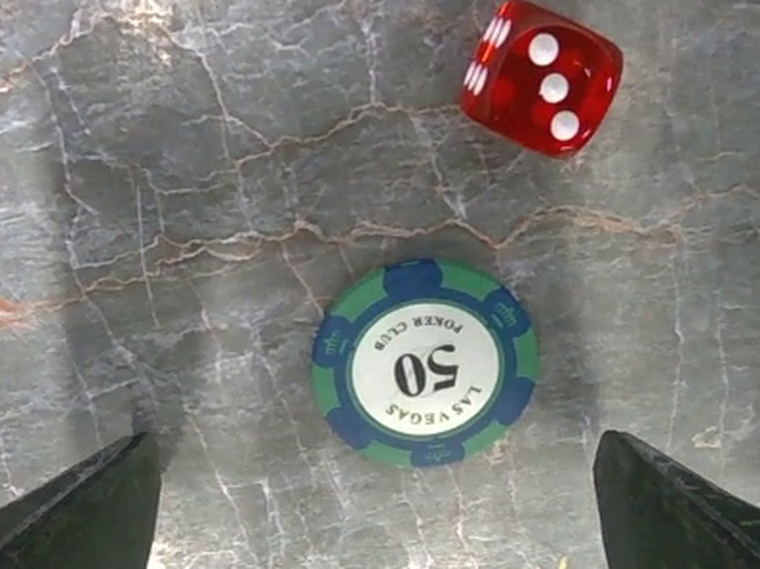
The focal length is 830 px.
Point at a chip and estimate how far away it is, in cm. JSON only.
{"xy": [425, 362], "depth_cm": 14.4}
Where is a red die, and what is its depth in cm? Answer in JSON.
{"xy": [543, 71], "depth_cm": 11.0}
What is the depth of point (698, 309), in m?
0.147
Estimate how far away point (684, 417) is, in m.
0.157
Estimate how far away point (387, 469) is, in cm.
15.7
